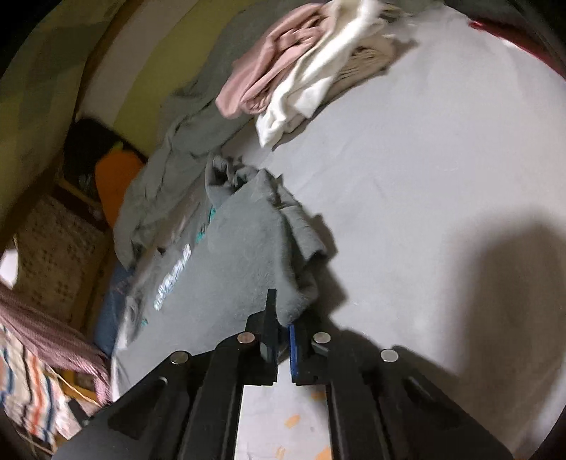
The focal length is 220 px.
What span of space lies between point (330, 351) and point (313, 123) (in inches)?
8.14

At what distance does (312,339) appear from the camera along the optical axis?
77mm

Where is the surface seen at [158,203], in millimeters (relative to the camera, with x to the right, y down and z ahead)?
(-460, -128, 709)

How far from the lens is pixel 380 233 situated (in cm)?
9.9

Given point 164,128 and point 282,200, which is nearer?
point 282,200

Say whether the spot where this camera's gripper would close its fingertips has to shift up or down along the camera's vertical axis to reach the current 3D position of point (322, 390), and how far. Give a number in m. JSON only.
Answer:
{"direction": "down", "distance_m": 0.033}

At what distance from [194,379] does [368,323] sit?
73mm

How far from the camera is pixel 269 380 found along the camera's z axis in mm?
68

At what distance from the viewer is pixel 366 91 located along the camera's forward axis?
0.158 metres

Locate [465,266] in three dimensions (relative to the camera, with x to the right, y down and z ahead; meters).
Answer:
(0.073, 0.011, 0.064)

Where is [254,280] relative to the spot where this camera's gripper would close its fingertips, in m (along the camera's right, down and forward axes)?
(-0.019, -0.010, 0.007)

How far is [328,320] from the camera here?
96 mm

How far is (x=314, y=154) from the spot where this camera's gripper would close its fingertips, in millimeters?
118

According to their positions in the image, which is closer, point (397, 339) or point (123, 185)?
point (397, 339)

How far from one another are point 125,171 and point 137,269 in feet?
1.883

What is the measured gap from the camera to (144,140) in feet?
3.074

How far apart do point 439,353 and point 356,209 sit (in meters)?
0.085

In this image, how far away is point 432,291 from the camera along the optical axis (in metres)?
0.071

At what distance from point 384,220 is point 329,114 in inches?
5.61

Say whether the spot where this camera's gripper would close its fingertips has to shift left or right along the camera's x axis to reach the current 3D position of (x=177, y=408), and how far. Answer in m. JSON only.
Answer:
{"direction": "left", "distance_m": 0.032}

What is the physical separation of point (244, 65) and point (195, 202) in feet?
1.057

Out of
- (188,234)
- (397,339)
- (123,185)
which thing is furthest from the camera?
(123,185)

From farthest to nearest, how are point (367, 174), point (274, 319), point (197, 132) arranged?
point (197, 132)
point (367, 174)
point (274, 319)

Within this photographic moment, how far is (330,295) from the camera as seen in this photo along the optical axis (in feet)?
0.337

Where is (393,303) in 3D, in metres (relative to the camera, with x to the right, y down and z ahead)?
(0.046, 0.027, 0.080)

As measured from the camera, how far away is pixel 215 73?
0.604 meters

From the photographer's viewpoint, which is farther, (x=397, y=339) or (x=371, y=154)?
(x=371, y=154)
